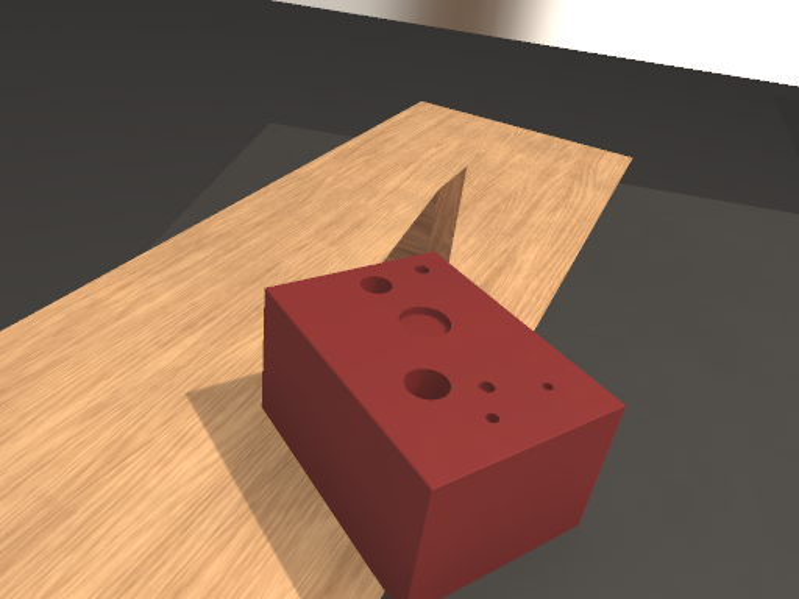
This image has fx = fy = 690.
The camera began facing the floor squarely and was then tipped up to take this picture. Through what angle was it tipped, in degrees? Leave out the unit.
57
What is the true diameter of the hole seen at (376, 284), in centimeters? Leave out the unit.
1.5
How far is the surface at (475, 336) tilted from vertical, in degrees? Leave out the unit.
90
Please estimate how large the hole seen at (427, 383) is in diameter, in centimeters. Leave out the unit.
1.8
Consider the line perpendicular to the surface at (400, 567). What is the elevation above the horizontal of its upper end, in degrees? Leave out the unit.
0
